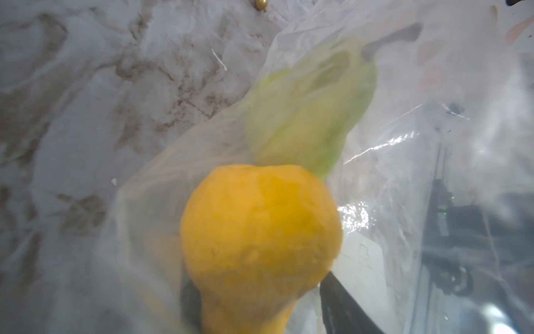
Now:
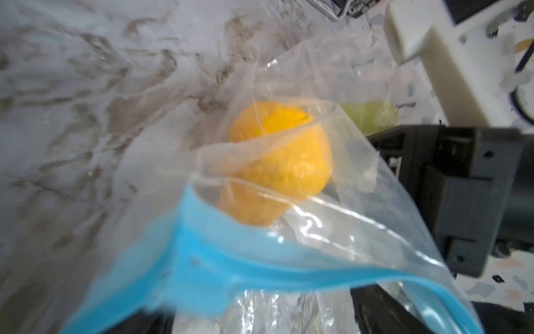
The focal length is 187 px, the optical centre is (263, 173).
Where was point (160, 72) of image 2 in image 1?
[46, 46]
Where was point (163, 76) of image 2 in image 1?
[53, 50]
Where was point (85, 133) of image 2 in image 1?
out of view
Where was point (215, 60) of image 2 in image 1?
[121, 10]
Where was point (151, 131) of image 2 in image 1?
[63, 123]
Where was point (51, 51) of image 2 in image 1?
out of view
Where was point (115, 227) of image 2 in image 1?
[57, 246]
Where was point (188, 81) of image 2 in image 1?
[93, 47]
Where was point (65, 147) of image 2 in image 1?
out of view
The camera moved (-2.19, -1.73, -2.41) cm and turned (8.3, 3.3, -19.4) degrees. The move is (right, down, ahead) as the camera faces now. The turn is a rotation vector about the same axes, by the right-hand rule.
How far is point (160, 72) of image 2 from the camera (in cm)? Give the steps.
Match in image 1: (46, 46)
Lens distortion: small, but non-square pixels can throw off triangulation
Depth ≈ 11.9 cm
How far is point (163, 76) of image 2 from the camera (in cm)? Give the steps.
Match in image 1: (53, 50)
Lens distortion: small, but non-square pixels can throw off triangulation
Depth ≈ 12.0 cm
